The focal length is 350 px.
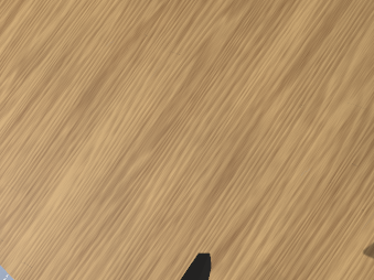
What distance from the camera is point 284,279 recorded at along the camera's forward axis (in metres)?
0.187

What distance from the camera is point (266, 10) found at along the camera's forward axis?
0.763ft

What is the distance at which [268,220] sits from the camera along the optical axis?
0.199 m

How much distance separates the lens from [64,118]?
0.944 ft

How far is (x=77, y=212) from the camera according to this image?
26.3cm

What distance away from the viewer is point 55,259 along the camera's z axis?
26.2 cm

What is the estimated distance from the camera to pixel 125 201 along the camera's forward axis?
0.248 metres

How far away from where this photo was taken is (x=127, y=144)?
0.845 feet

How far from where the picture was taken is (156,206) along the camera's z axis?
23.6 centimetres
